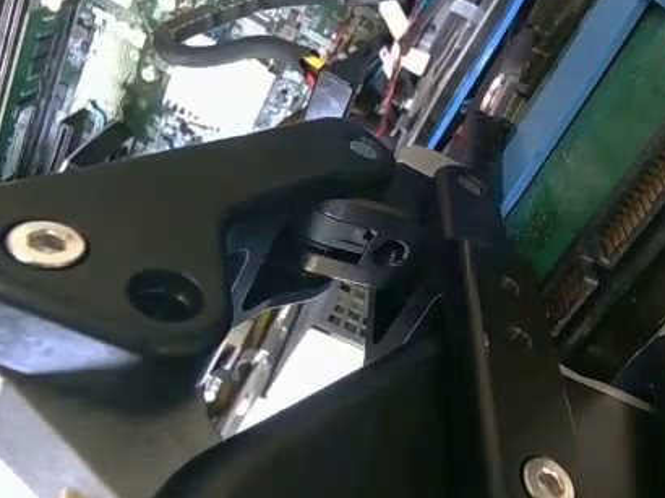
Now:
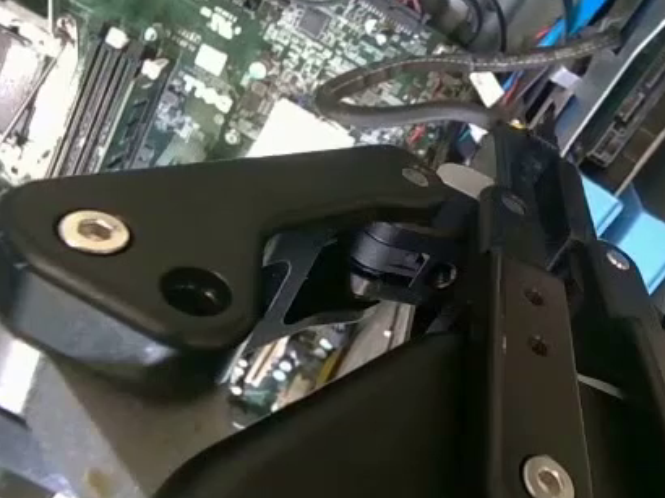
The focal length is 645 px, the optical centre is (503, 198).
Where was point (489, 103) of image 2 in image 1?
[397, 34]
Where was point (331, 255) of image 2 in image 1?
on the gripper
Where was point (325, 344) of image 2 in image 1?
hidden
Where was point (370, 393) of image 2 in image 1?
on the gripper
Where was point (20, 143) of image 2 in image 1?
out of view
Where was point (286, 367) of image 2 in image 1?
hidden
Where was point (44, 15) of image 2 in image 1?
out of view
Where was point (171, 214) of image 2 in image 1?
on the gripper
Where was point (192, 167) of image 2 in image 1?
on the gripper
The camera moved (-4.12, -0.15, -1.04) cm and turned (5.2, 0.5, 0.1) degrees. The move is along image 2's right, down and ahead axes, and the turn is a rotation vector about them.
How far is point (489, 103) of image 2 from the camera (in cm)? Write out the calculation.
In image 1: (397, 34)
Lens distortion: small
With the camera's turn undone = (397, 34) rotated by (-5.2, -0.5, -0.1) degrees = (393, 95)
Parallax in x = 393 - 489 = -96 px
Pixels from centre = 393 - 503 = -110 px
Depth = (focal length * move right - pixels from centre * move ahead) / parallax = (645 * (-4.12) - (-110) * (-1.04)) / (-96) = (-2657.4 - 114.4) / (-96) = -2771.8 / (-96) = 28.9 cm
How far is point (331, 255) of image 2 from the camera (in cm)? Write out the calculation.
In image 1: it moves with the camera, so can't triangulate
Depth ~ 10.5 cm
